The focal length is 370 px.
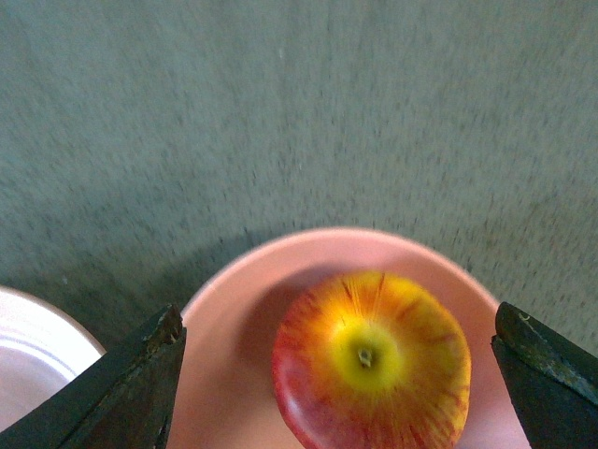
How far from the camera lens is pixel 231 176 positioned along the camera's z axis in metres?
0.22

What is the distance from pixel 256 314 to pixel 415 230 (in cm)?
11.1

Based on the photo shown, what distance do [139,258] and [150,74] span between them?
5.64 inches

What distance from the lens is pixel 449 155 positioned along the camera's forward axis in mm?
245

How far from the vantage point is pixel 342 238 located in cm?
14.5

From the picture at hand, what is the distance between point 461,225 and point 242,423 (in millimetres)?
159

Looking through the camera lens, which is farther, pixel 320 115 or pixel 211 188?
pixel 320 115

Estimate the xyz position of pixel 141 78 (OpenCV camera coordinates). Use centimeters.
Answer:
(-10.9, -10.6, 25.8)

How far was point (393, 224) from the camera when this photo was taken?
0.22 metres

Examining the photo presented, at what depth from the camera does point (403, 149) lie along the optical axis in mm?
244

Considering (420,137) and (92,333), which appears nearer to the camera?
(92,333)

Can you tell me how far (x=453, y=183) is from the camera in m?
0.23

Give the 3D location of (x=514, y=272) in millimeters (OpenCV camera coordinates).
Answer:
(121, 24, 208)

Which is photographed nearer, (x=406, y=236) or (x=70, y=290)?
(x=70, y=290)

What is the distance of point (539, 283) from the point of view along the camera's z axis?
20.5 centimetres

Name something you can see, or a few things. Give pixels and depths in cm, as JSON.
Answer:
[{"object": "apple", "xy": [372, 362], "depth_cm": 11.4}, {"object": "bowl", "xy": [233, 328], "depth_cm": 14.5}]

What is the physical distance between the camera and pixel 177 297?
184 mm

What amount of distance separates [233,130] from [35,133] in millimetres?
121
